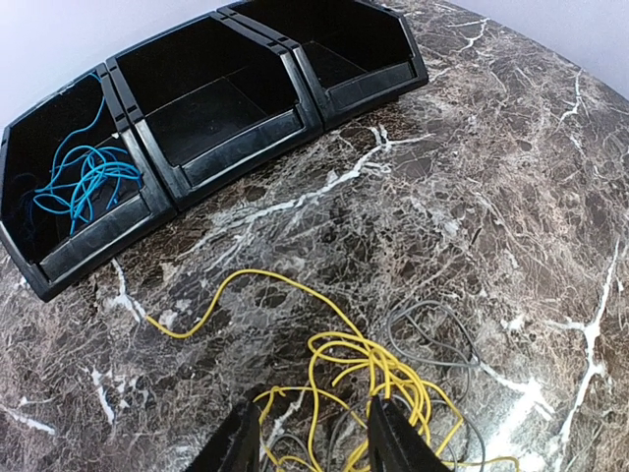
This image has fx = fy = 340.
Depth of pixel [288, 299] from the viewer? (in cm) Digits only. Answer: 20.5
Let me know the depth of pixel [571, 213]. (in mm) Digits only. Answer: 220
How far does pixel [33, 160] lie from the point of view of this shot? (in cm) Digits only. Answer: 24.8
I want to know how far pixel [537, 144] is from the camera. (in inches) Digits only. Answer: 10.3
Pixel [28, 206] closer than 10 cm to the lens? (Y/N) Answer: N
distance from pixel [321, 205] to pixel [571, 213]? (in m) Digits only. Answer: 0.210
